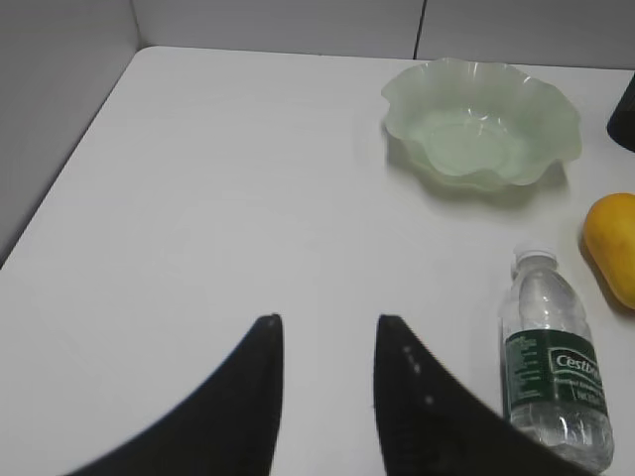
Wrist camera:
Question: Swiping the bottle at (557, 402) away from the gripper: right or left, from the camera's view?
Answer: right

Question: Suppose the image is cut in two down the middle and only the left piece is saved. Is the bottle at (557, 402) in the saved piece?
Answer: no

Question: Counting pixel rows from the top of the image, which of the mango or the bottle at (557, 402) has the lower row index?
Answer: the mango

